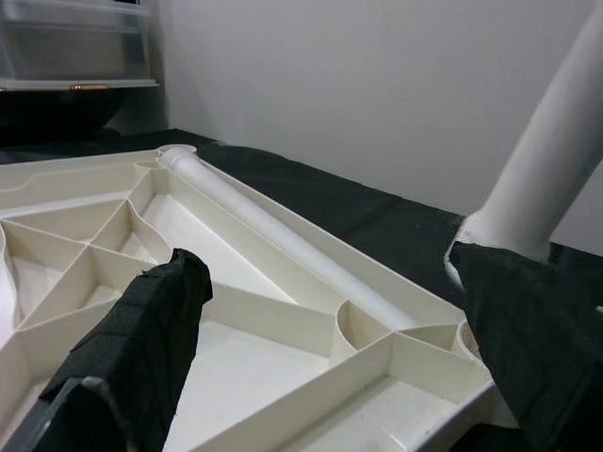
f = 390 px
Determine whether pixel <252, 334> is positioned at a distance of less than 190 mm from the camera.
No
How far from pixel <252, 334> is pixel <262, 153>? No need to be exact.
Straight line: 463 mm.
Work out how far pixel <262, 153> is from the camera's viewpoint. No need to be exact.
Somewhere near 658 mm.
